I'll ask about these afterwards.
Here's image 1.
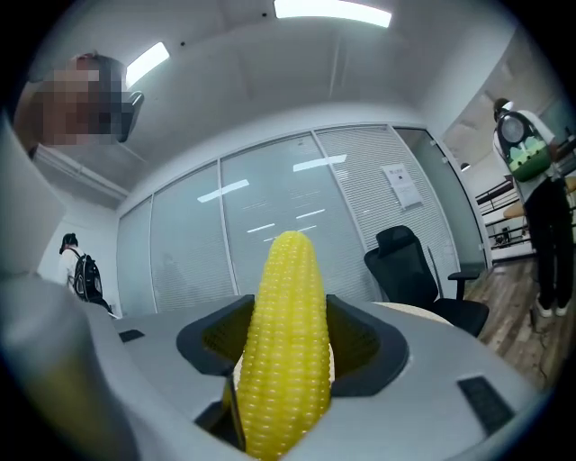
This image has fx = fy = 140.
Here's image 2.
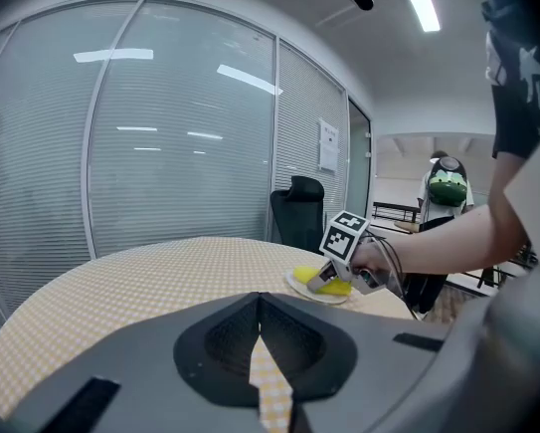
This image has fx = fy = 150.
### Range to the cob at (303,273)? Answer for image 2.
Around 405 mm.

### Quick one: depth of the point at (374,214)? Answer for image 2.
Around 2720 mm.

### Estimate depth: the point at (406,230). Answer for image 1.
Around 831 mm.

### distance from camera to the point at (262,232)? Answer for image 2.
Around 1080 mm.

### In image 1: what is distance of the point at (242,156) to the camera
Around 1332 mm.

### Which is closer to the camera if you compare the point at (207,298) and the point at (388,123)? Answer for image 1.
The point at (207,298).

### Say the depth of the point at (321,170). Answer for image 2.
Around 1383 mm.

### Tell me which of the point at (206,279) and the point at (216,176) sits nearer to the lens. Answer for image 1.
The point at (206,279).

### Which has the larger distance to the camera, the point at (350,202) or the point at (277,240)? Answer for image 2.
The point at (350,202).

